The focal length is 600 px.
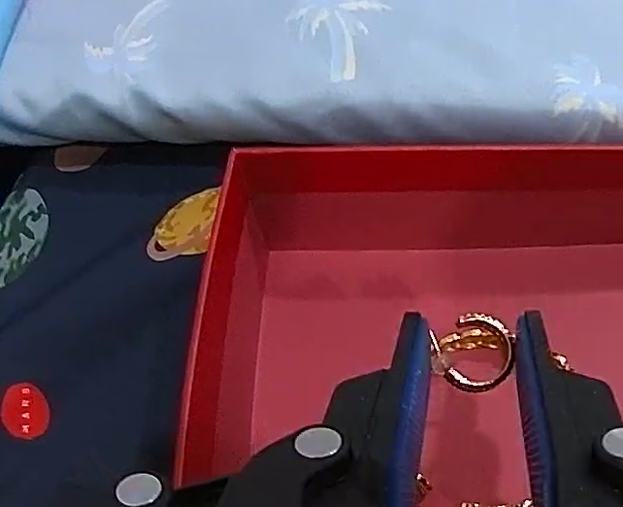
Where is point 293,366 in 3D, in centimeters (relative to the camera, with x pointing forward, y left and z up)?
(18.0, 0.6, -3.4)

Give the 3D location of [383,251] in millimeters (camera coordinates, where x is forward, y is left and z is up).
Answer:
(197, -24, 1)

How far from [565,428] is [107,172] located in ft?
0.691

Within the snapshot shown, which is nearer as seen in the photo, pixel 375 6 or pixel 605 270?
pixel 605 270

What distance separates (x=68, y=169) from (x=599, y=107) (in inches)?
8.55

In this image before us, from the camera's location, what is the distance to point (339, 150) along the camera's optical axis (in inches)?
6.64

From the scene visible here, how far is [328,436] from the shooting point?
86mm

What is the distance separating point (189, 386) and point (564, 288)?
0.119m

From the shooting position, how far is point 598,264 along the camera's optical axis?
7.13 inches

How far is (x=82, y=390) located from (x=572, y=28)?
0.733 feet

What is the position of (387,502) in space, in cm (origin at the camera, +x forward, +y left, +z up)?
(7.6, -0.9, -3.4)

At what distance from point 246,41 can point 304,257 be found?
0.086 metres

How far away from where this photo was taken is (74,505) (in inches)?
6.54

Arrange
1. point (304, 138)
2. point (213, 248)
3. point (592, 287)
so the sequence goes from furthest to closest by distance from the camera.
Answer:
point (304, 138) > point (592, 287) > point (213, 248)

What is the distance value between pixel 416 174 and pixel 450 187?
0.46 inches

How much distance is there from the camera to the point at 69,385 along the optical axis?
18.9 cm

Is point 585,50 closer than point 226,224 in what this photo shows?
No

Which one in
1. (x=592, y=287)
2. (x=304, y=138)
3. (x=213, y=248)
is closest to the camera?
(x=213, y=248)

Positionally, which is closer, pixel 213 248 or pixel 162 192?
pixel 213 248

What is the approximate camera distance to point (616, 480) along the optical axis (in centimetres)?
6.9

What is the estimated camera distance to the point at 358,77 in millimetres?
200

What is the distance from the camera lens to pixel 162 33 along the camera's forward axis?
22.6cm

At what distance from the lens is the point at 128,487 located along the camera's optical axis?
0.080m
